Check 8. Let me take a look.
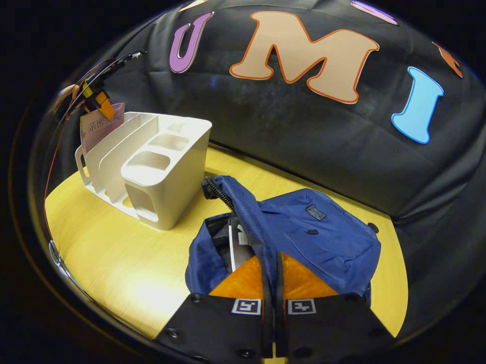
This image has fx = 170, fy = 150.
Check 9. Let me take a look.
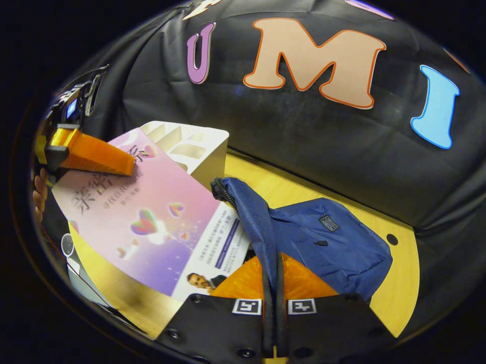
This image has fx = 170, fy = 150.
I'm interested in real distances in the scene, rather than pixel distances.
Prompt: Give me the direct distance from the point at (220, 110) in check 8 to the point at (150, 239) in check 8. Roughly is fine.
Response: 459 millimeters.

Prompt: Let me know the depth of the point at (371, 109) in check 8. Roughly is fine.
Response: 292 millimeters.

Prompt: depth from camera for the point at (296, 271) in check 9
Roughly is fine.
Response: 99 millimeters.

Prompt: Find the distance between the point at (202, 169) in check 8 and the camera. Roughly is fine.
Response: 424 millimeters.

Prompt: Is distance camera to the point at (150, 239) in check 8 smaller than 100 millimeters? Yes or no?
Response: No.

